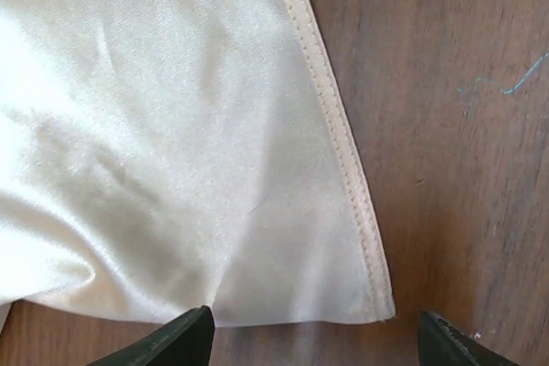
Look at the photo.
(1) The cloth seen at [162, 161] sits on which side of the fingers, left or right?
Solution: Left
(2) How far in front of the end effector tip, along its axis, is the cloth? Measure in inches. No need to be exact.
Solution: 2 inches
